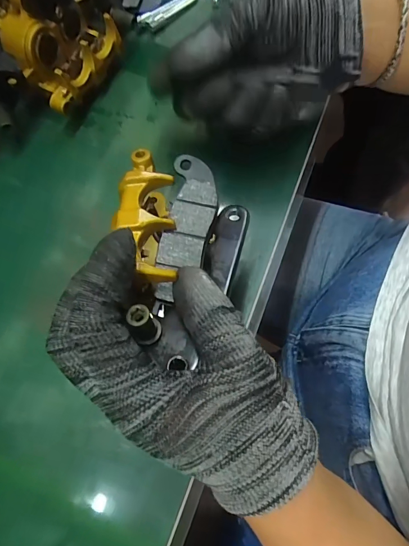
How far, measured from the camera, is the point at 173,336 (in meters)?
0.174

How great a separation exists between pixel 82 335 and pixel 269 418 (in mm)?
84

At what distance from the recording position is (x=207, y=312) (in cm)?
15.7

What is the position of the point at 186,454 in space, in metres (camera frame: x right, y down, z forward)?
(-0.007, 0.075, 0.142)

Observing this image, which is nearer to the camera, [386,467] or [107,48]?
[386,467]

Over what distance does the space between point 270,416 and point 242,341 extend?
0.033m

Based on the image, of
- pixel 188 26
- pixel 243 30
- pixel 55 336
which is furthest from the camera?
pixel 188 26

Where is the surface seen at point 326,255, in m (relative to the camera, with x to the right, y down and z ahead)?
(0.140, -0.019, 0.405)

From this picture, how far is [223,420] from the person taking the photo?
0.141 meters

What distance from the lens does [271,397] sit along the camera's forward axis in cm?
14.5

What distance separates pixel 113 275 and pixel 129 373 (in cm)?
4.1

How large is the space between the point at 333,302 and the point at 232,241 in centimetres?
17.7

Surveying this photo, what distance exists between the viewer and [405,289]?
28.1cm

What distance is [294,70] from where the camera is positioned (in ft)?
0.702

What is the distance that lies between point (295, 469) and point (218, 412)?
4.6 centimetres

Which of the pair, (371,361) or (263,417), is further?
(371,361)

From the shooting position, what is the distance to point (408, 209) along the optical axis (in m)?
0.964

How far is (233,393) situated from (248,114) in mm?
172

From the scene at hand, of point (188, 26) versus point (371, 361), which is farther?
point (188, 26)

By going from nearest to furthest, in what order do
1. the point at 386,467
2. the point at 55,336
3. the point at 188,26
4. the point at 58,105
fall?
the point at 55,336, the point at 386,467, the point at 58,105, the point at 188,26

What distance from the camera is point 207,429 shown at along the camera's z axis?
0.140 m

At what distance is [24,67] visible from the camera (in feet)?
0.923

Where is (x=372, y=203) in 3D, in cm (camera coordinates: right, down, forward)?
(40.4, -16.7, 85.0)
